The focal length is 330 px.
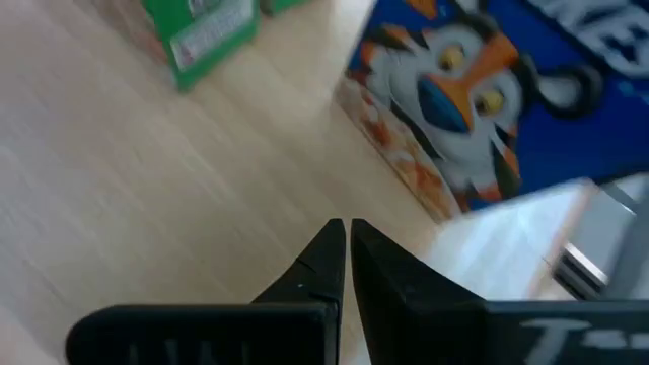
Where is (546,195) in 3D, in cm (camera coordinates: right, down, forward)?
(10.5, 0.7, 15.3)

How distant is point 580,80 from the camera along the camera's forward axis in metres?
0.07

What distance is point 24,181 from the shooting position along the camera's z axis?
109 millimetres

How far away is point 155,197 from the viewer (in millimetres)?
116

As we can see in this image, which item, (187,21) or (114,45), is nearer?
(187,21)

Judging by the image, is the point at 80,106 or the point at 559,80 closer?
the point at 559,80

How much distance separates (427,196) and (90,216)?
122 millimetres

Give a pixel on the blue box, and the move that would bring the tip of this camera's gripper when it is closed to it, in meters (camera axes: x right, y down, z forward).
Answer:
(487, 92), offset (0.033, -0.042, -0.022)

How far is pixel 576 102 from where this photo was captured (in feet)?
0.24

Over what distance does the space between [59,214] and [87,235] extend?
0.039 feet

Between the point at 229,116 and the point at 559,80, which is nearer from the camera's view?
the point at 559,80

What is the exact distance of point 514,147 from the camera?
89 mm

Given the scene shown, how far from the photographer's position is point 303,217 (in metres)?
0.12

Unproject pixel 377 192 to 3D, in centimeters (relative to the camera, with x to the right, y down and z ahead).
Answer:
(2.2, 0.5, 13.5)

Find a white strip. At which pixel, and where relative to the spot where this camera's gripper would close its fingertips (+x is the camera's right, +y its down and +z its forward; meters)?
[527,223], offset (0.081, 0.001, 0.037)

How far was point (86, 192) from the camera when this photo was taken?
0.11 meters

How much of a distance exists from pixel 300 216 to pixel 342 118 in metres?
0.05

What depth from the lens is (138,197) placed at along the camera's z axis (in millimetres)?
115
